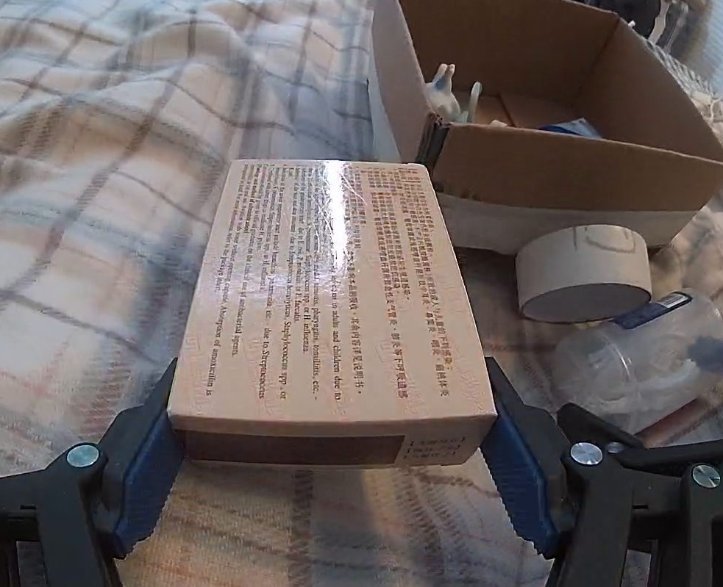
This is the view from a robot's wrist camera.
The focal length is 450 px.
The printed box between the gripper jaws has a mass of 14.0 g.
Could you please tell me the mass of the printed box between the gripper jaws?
14.0 g
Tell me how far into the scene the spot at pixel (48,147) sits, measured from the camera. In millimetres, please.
174 mm
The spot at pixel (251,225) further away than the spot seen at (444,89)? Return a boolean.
false
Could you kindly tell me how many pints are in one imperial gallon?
There are 8 pints in one imperial gallon.
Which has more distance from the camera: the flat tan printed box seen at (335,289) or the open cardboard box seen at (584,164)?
the open cardboard box
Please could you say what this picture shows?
It shows a gripper around a printed medicine box, with an open cardboard box and a few other items on a plaid cloth.
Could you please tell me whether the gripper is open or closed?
The gripper is open, with its jaws spread apart on either side of a printed box.
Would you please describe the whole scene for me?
A printed box with Chinese and English text sits between two dark gripper jaws with blue pads, above a plaid cloth. To the right are a white round object like a lid or roll and a clear plastic container lying on its side. Behind them is an open cardboard box with a few items inside.
